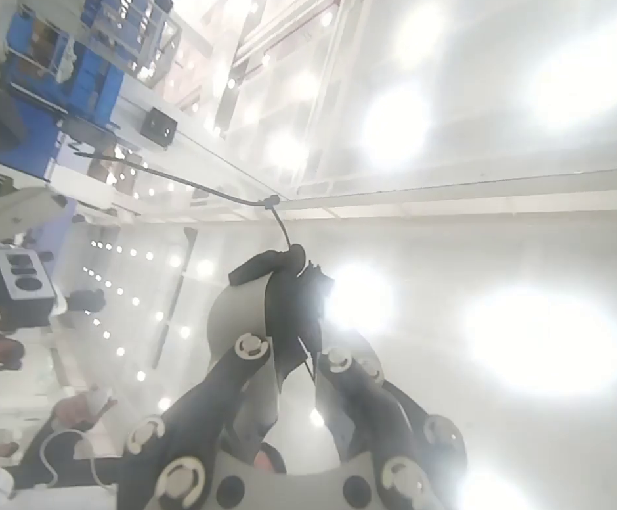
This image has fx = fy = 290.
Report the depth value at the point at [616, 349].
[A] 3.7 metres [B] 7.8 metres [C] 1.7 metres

[A] 3.7 metres

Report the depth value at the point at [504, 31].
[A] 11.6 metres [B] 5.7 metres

[B] 5.7 metres

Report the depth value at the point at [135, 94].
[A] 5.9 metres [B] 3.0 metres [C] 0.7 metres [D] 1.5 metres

[A] 5.9 metres

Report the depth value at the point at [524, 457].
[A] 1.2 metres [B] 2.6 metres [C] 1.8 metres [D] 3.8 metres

[D] 3.8 metres

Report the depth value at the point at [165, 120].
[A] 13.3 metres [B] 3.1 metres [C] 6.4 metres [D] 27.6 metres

[C] 6.4 metres

